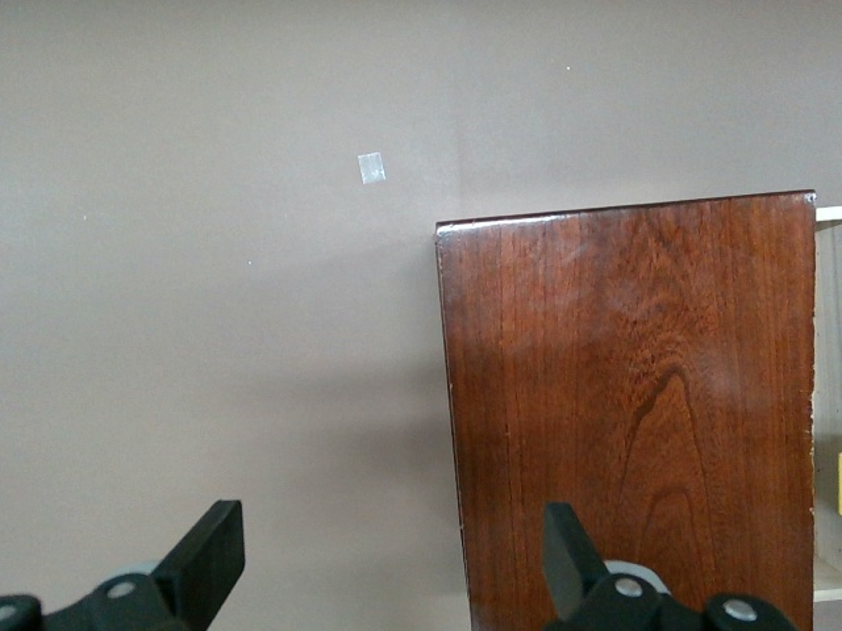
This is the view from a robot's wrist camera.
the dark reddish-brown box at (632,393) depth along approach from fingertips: 194 mm.
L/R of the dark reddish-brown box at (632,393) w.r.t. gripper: Right.
